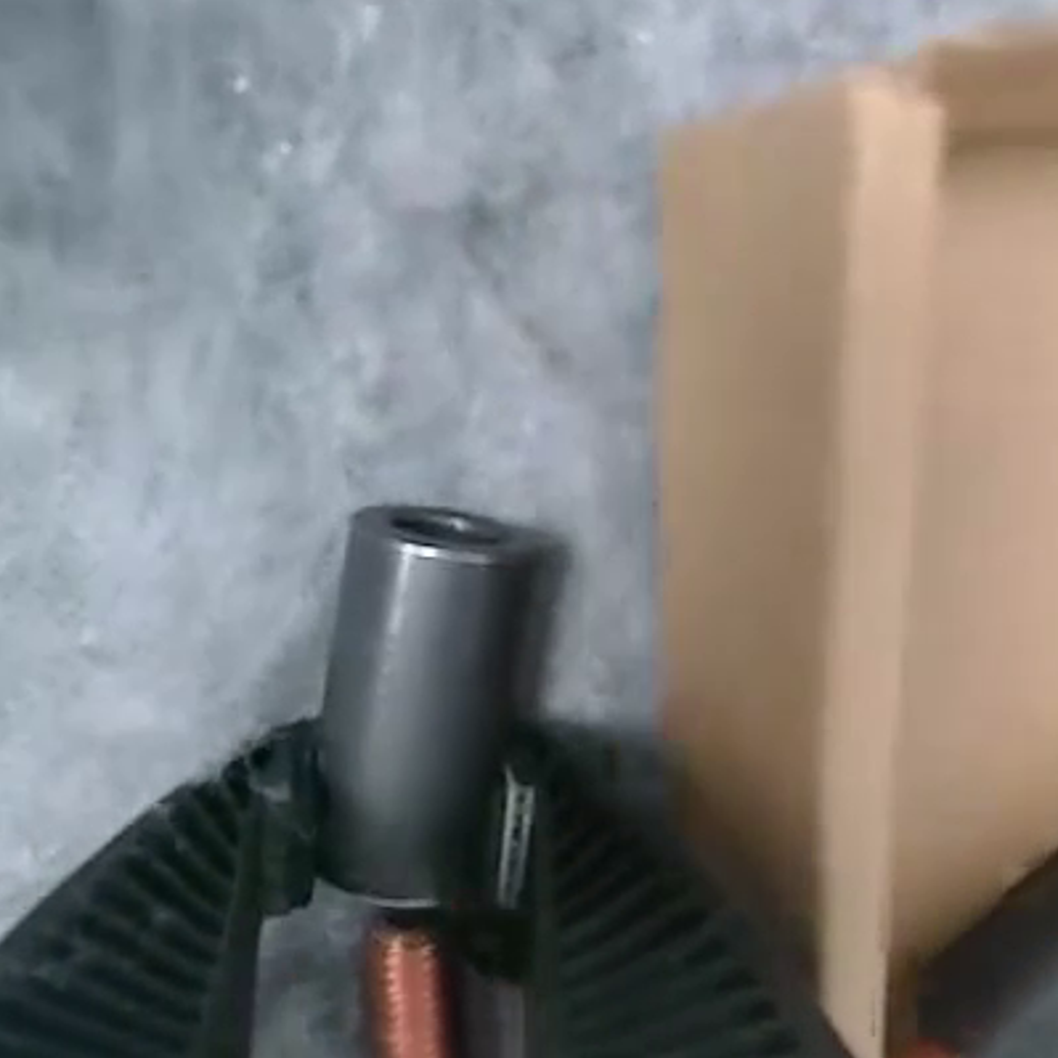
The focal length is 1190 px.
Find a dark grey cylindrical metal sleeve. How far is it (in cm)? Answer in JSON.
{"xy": [436, 629], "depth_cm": 11.0}
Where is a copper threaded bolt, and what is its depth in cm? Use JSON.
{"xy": [407, 982], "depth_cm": 12.2}
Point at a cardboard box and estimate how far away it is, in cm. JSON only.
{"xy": [977, 364], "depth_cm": 13.4}
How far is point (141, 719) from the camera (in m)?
0.121
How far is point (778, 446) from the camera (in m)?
0.098
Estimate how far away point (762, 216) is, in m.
0.097
